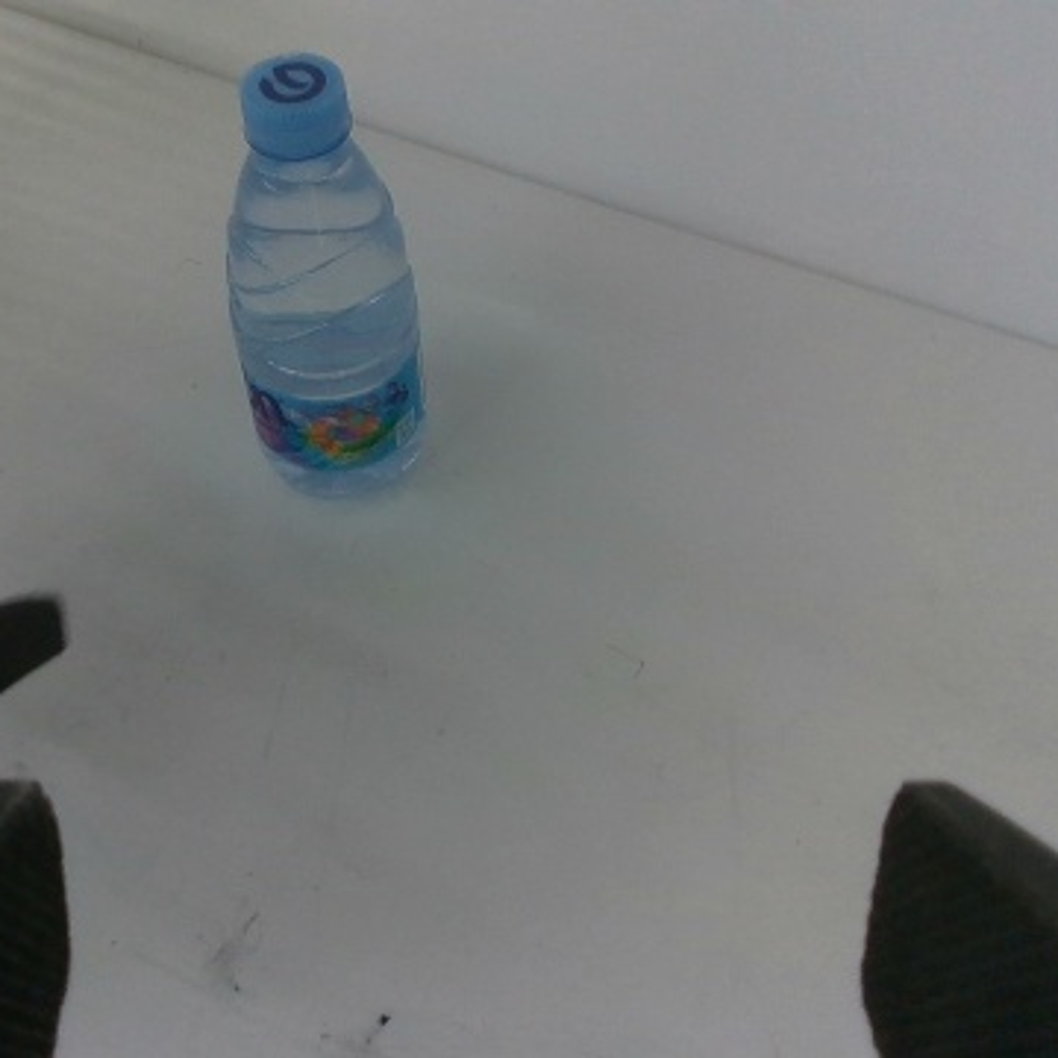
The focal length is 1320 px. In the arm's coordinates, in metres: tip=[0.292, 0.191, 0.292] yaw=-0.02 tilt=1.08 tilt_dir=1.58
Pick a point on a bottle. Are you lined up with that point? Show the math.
Bottle: pixel (324, 310)
Spot straight below the gripper: below the image
Gap right in the image: about -0.037 m
Gap up in the image: about 0.286 m
Image right, in the arm's axes = (cos(yaw), sin(yaw)) = (cos(-0.02), sin(-0.02)) = (1.000, -0.020)
Image up, in the arm's axes = (-sin(yaw), cos(yaw)) = (0.020, 1.000)
Move = gap right * image right + gap up * image up = -0.037 * (1.000, -0.020) + 0.286 * (0.020, 1.000) = (-0.031, 0.287) m
Goal = tip + move = (0.292, 0.191) + (-0.031, 0.287) = (0.261, 0.478) m
Length of the move = sqrt((-0.031)^2 + 0.287^2) = 0.289 m
Lined up (within 0.02 m)? 0.289 >= 0.02, so no
